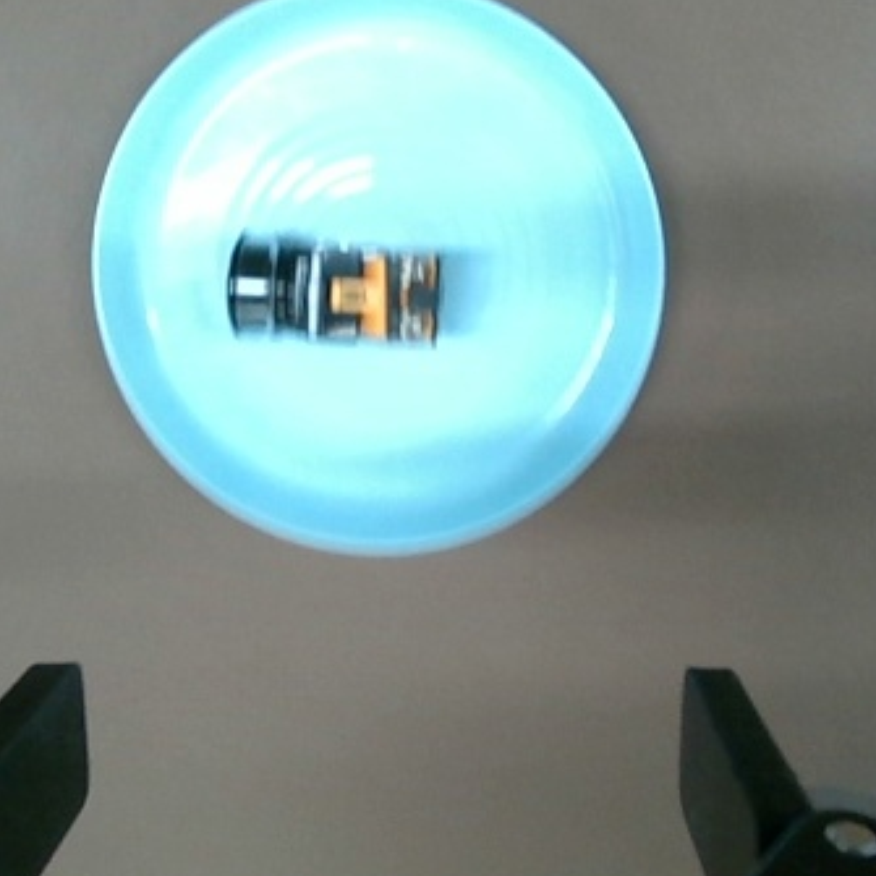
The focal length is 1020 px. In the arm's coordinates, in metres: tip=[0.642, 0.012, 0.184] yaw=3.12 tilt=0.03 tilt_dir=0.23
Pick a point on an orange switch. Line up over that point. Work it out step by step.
Orange switch: pixel (349, 291)
Spot straight below the gripper: (433, 470)
Gap right in the picture ≈ -0.023 m
Gap up in the picture ≈ 0.064 m
Picture right, in the arm's axes = (cos(yaw), sin(yaw)) = (cos(3.12), sin(3.12)) = (-1.000, 0.022)
Picture up, in the arm's axes = (-sin(yaw), cos(yaw)) = (-0.022, -1.000)
Move = gap right × picture right + gap up × picture up = -0.023 × (-1.000, 0.022) + 0.064 × (-0.022, -1.000) = (0.022, -0.065) m
Target = tip + move = (0.642, 0.012) + (0.022, -0.065) = (0.664, -0.053) m
Length of the move = √(0.022² + (-0.065)²) = 0.069 m
Lined up before moving (within 0.02 m)? 0.069 ≥ 0.02, so no
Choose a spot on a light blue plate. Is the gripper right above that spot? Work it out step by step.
Light blue plate: pixel (388, 487)
Spot straight below the gripper: (433, 470)
Gap right in the picture ≈ -0.016 m
Gap up in the picture ≈ -0.005 m
Picture right, in the arm's axes = (cos(yaw), sin(yaw)) = (cos(3.12), sin(3.12)) = (-1.000, 0.022)
Picture up, in the arm's axes = (-sin(yaw), cos(yaw)) = (-0.022, -1.000)
Move = gap right × picture right + gap up × picture up = -0.016 × (-1.000, 0.022) + (-0.005) × (-0.022, -1.000) = (0.016, 0.005) m
Target = tip + move = (0.642, 0.012) + (0.016, 0.005) = (0.658, 0.017) m
Length of the move = √(0.016² + 0.005²) = 0.017 m
Lined up (within 0.02 m)? 0.017 < 0.02, so yes
